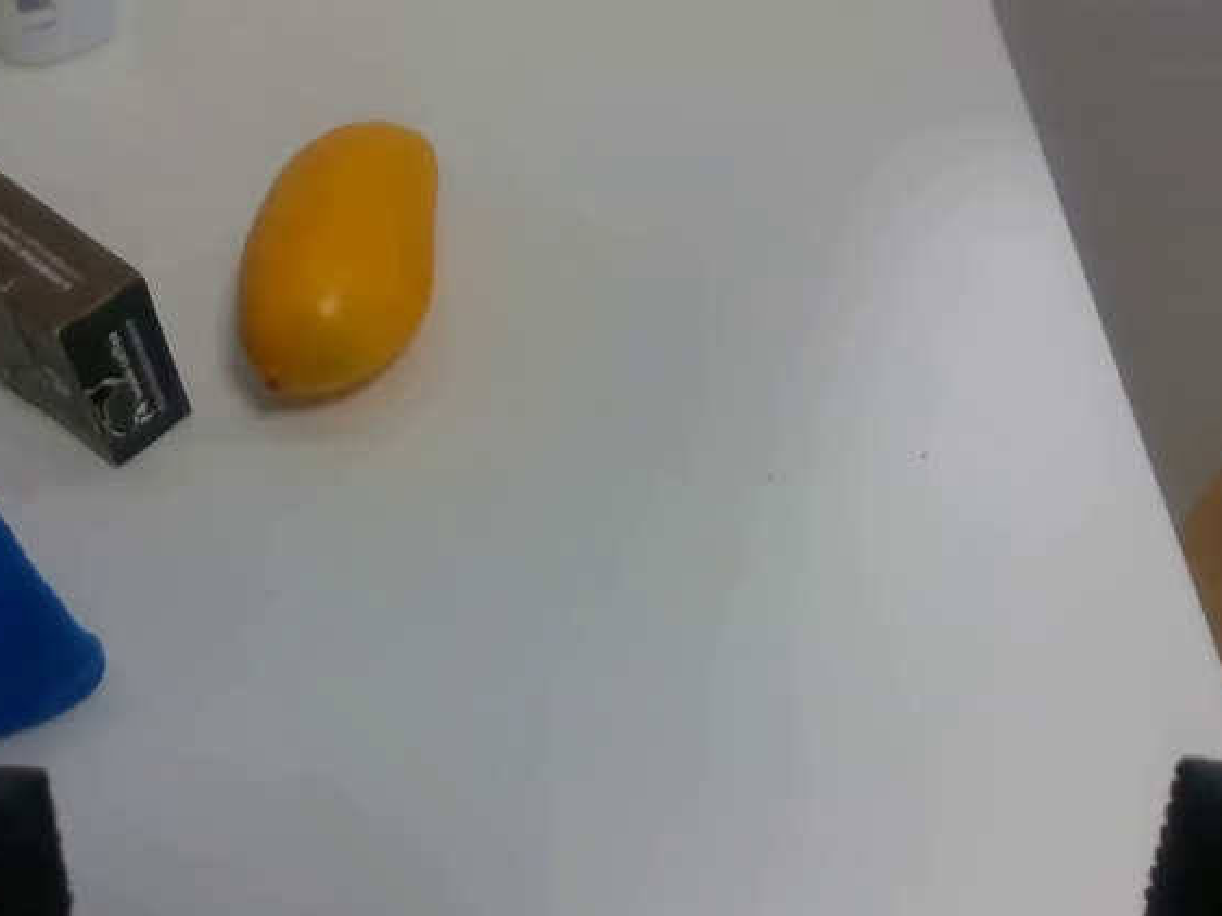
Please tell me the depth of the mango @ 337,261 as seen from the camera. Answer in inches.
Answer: 17.3 in
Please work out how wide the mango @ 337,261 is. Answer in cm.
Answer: 6.7 cm
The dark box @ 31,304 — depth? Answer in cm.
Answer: 40.6 cm
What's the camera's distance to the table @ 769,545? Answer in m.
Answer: 0.439 m
